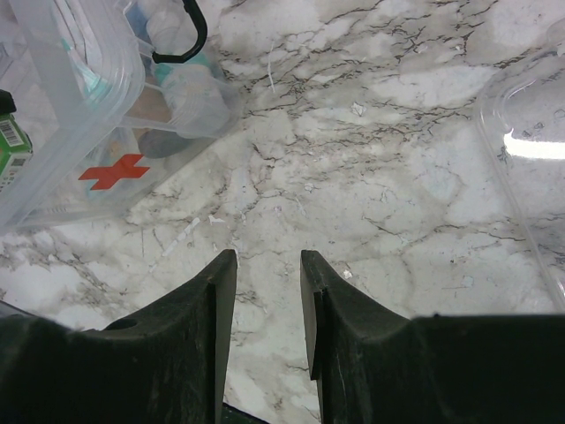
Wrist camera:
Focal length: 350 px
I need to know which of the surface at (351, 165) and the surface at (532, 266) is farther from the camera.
The surface at (351, 165).
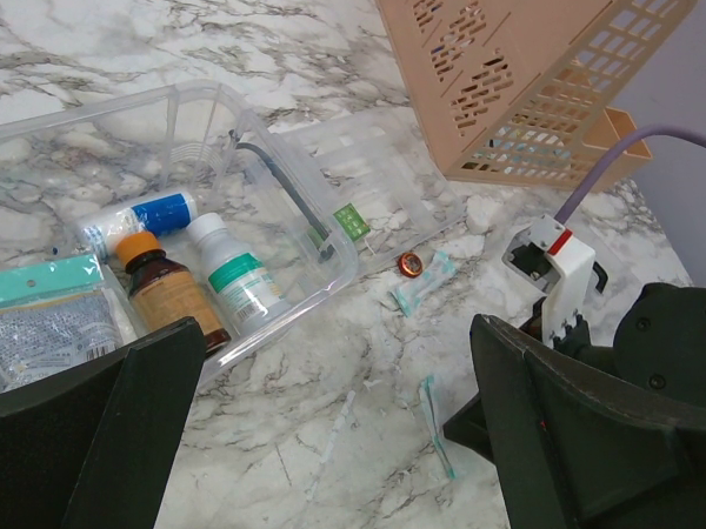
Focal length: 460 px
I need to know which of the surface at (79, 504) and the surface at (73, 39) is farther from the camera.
The surface at (73, 39).
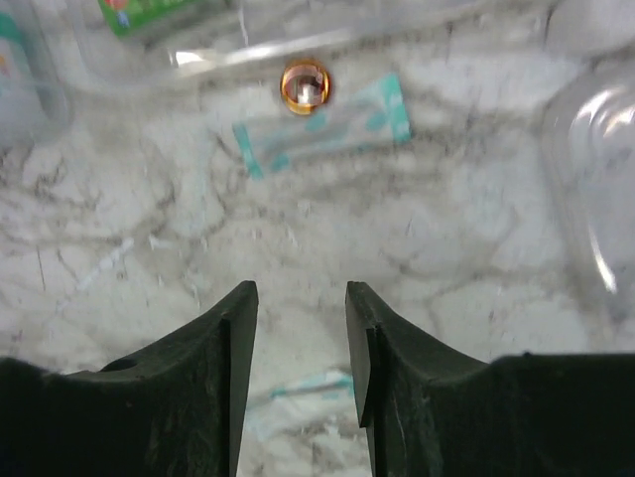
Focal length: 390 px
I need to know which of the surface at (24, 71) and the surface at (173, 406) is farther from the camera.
The surface at (24, 71).
